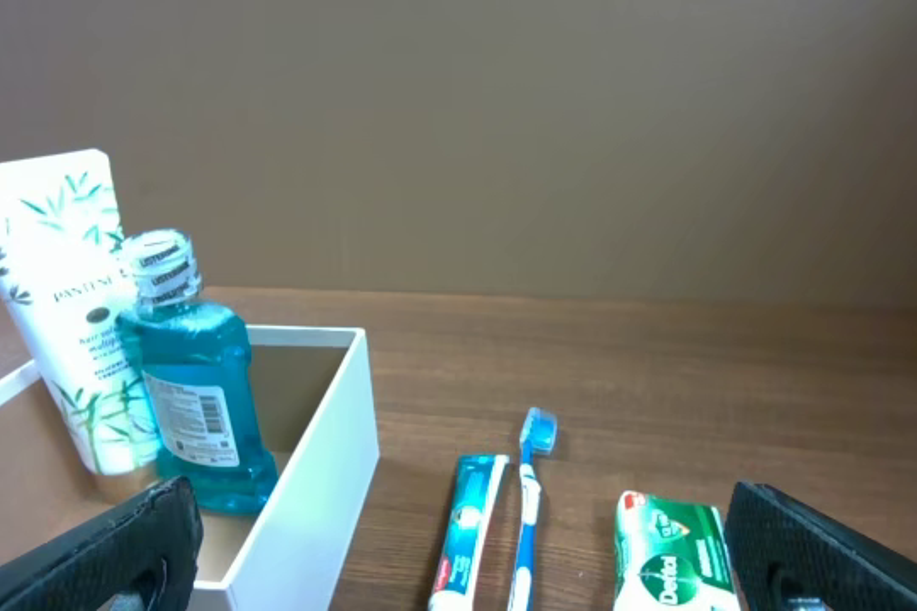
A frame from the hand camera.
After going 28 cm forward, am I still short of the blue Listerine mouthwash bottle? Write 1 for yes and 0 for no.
0
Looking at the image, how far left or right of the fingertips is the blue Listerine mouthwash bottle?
15.3 cm to the left
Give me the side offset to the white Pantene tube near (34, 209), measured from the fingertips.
22.7 cm to the left
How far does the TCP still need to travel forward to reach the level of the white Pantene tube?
19.9 cm
